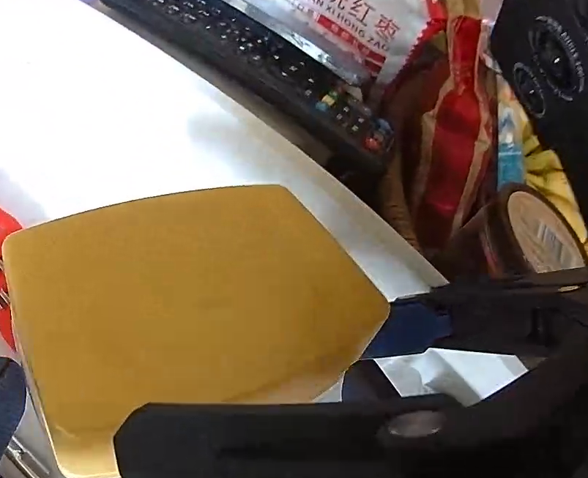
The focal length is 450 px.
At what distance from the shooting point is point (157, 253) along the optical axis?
0.346 feet

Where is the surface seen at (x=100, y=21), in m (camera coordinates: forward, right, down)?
(0.192, -0.091, -0.110)

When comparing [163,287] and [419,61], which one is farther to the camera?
[419,61]

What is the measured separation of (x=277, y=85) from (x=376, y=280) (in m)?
0.101

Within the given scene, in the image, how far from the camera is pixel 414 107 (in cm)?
28.9

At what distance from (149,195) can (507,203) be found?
21.8cm

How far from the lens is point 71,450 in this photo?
0.074 meters

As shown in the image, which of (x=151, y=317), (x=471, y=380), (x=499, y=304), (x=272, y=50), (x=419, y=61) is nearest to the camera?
(x=151, y=317)

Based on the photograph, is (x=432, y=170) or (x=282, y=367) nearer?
(x=282, y=367)

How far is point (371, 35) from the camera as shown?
0.828 ft

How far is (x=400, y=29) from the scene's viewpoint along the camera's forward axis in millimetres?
238

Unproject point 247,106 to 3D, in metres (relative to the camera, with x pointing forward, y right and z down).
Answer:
(0.214, -0.021, -0.065)

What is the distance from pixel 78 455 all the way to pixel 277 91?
17.7 cm

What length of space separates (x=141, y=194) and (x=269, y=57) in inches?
4.54

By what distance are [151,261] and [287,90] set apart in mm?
134

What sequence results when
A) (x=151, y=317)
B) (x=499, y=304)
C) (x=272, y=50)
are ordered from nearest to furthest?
(x=151, y=317) < (x=499, y=304) < (x=272, y=50)

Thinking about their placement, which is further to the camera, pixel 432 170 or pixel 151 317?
pixel 432 170

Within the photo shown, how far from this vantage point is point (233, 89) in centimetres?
21.6

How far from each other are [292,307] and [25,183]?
0.213m

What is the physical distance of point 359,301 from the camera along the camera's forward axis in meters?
0.116

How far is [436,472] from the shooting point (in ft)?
0.143

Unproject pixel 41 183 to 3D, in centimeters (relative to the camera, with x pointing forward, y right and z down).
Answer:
(24.2, -15.1, -3.5)

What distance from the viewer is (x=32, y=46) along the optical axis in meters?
0.232
